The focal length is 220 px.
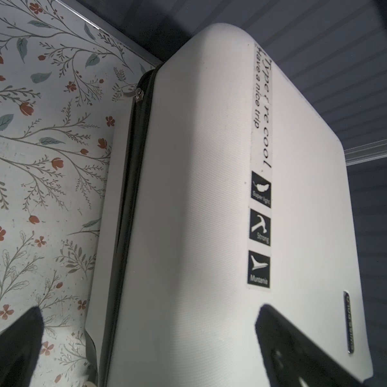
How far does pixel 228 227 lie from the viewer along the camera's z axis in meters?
0.152

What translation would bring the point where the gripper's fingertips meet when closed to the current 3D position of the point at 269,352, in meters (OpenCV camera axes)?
(0.049, 0.007, 0.000)

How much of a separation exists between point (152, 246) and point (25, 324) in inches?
3.69

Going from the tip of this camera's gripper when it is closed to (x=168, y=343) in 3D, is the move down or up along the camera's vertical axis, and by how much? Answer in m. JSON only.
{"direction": "down", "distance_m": 0.034}

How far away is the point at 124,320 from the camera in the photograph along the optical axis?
0.162 metres

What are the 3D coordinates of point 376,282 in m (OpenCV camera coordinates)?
(0.491, 0.230, 0.716)

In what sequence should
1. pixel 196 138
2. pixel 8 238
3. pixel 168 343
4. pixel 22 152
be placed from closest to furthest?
pixel 168 343
pixel 196 138
pixel 8 238
pixel 22 152

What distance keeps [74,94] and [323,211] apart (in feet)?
1.138

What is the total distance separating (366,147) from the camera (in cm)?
78.5

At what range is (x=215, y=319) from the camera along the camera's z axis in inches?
5.31

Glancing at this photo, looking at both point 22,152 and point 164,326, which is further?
point 22,152

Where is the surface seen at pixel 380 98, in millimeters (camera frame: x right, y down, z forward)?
(410, -202, 590)

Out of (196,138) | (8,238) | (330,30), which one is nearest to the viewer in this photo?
(196,138)

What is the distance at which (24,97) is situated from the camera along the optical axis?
0.242m

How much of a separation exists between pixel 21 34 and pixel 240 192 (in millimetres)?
340

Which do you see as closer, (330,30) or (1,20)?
(1,20)

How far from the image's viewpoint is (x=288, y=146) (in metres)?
0.226

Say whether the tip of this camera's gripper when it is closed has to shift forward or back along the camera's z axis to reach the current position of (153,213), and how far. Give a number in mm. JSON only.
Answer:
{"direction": "forward", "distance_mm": 74}

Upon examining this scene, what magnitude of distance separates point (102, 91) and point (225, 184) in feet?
0.918

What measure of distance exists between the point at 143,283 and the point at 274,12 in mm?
445

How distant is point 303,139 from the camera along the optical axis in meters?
0.255

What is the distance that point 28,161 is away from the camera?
0.771 feet

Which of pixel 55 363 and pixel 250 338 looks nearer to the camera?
pixel 250 338

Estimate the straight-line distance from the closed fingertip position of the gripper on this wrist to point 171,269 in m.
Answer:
0.051

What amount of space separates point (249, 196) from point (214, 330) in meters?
0.085

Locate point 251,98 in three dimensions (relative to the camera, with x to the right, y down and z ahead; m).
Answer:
(0.044, -0.072, 0.188)

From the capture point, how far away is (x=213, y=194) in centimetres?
15.2
